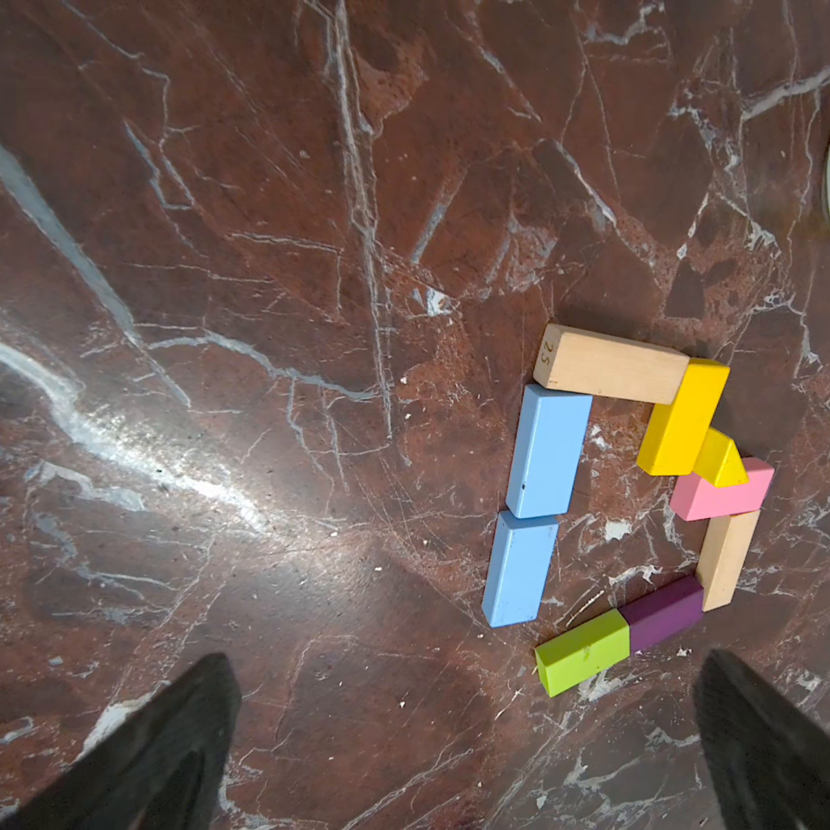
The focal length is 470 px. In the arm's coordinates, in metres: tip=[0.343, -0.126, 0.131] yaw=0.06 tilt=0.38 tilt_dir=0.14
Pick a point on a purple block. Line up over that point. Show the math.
Purple block: at (665, 612)
Where the gripper would land: (361, 422)
Error right in the picture ≈ 0.180 m
Error up in the picture ≈ -0.156 m
Picture right, in the arm's axes = (cos(yaw), sin(yaw)) = (cos(0.06), sin(0.06)) = (0.998, 0.060)
Picture up, in the arm's axes = (-sin(yaw), cos(yaw)) = (-0.060, 0.998)
Move = error right · picture right + error up · picture up = 0.180 · (0.998, 0.060) + (-0.156) · (-0.060, 0.998) = (0.189, -0.145) m
Goal = tip + move = (0.343, -0.126) + (0.189, -0.145) = (0.532, -0.271) m
Distance to move = √(0.189² + (-0.145)²) = 0.238 m
Lined up already (within 0.02 m)? 0.238 ≥ 0.02, so no
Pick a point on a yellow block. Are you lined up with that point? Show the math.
Yellow block: at (679, 422)
Where the gripper would land: (361, 422)
Error right in the picture ≈ 0.158 m
Error up in the picture ≈ -0.022 m
Picture right, in the arm's axes = (cos(yaw), sin(yaw)) = (cos(0.06), sin(0.06)) = (0.998, 0.060)
Picture up, in the arm's axes = (-sin(yaw), cos(yaw)) = (-0.060, 0.998)
Move = error right · picture right + error up · picture up = 0.158 · (0.998, 0.060) + (-0.022) · (-0.060, 0.998) = (0.159, -0.012) m
Goal = tip + move = (0.343, -0.126) + (0.159, -0.012) = (0.502, -0.138) m
Distance to move = √(0.159² + (-0.012)²) = 0.159 m
Lined up (within 0.02 m)? 0.159 ≥ 0.02, so no
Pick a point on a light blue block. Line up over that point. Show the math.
Light blue block: at (527, 537)
Where the gripper would land: (361, 422)
Error right in the picture ≈ 0.073 m
Error up in the picture ≈ -0.067 m
Picture right, in the arm's axes = (cos(yaw), sin(yaw)) = (cos(0.06), sin(0.06)) = (0.998, 0.060)
Picture up, in the arm's axes = (-sin(yaw), cos(yaw)) = (-0.060, 0.998)
Move = error right · picture right + error up · picture up = 0.073 · (0.998, 0.060) + (-0.067) · (-0.060, 0.998) = (0.077, -0.062) m
Goal = tip + move = (0.343, -0.126) + (0.077, -0.062) = (0.420, -0.188) m
Distance to move = √(0.077² + (-0.062)²) = 0.099 m
Lined up already (within 0.02 m)? 0.099 ≥ 0.02, so no
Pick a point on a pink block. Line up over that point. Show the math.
Pink block: at (702, 499)
Where the gripper would land: (361, 422)
Error right in the picture ≈ 0.186 m
Error up in the picture ≈ -0.072 m
Picture right, in the arm's axes = (cos(yaw), sin(yaw)) = (cos(0.06), sin(0.06)) = (0.998, 0.060)
Picture up, in the arm's axes = (-sin(yaw), cos(yaw)) = (-0.060, 0.998)
Move = error right · picture right + error up · picture up = 0.186 · (0.998, 0.060) + (-0.072) · (-0.060, 0.998) = (0.190, -0.061) m
Goal = tip + move = (0.343, -0.126) + (0.190, -0.061) = (0.533, -0.187) m
Distance to move = √(0.190² + (-0.061)²) = 0.200 m
Lined up already (within 0.02 m)? 0.200 ≥ 0.02, so no
